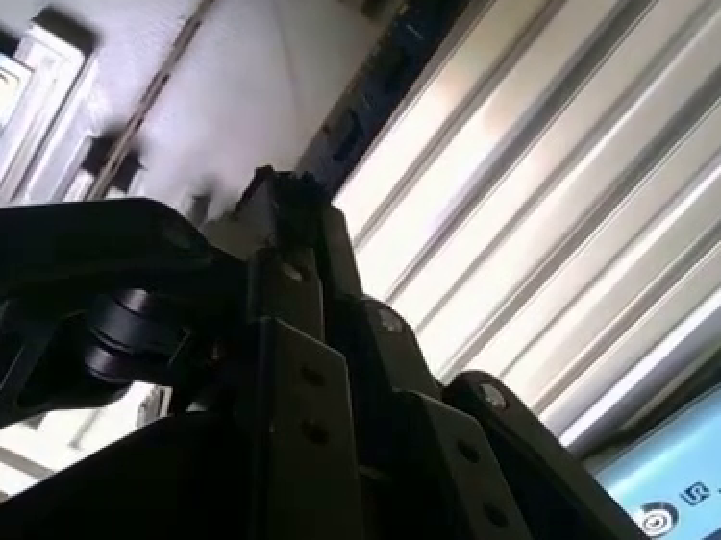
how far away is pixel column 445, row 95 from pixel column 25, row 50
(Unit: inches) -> Approx. 4.9 inches
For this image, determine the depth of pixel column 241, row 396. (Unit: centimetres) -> Approx. 8.9 centimetres
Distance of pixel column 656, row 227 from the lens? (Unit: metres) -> Approx. 0.269 metres
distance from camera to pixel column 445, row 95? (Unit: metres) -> Approx. 0.237 metres
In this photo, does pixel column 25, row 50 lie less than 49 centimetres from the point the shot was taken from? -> Yes
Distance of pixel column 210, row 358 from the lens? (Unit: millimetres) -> Approx. 109 millimetres
